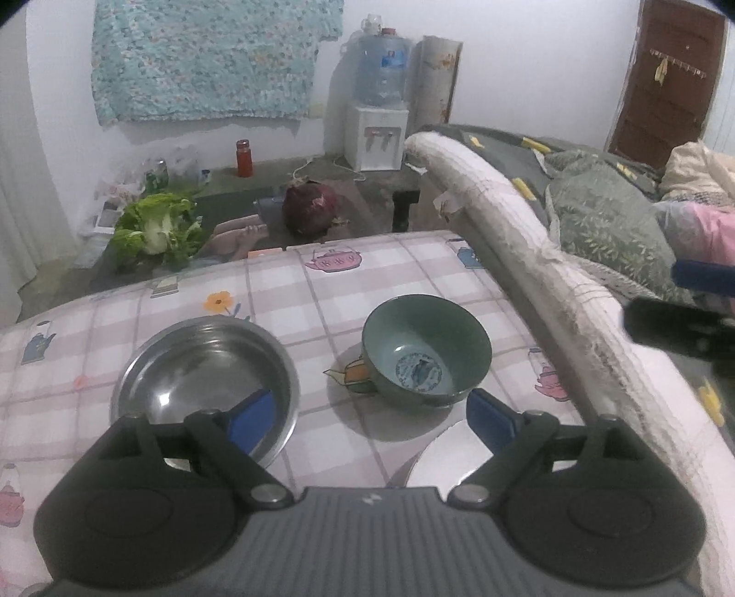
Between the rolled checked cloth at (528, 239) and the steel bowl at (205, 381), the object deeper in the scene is the rolled checked cloth.
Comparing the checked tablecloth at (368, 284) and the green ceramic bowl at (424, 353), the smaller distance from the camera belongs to the green ceramic bowl.
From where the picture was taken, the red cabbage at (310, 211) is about fifty-three centimetres away.
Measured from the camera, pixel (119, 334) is thirty-three centimetres away.
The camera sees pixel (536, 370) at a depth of thirty-five centimetres.
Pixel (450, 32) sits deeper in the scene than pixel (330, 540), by one hundred thirty-five centimetres.
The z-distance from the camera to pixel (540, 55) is one hundred fifty-seven centimetres.
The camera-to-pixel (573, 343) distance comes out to thirty-six centimetres.
